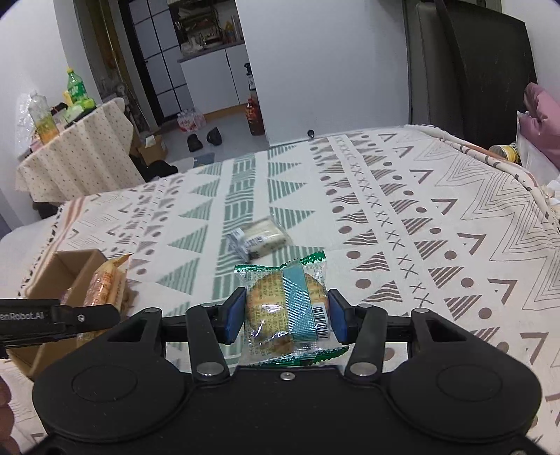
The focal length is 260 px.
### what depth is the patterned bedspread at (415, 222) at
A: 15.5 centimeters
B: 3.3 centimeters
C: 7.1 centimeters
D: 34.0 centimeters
D

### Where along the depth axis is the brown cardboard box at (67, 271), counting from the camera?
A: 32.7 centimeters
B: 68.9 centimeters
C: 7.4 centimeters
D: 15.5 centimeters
A

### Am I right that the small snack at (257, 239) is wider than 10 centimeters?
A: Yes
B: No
B

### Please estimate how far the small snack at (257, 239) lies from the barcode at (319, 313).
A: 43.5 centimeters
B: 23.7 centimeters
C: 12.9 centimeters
B

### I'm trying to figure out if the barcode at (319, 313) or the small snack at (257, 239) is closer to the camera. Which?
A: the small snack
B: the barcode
B

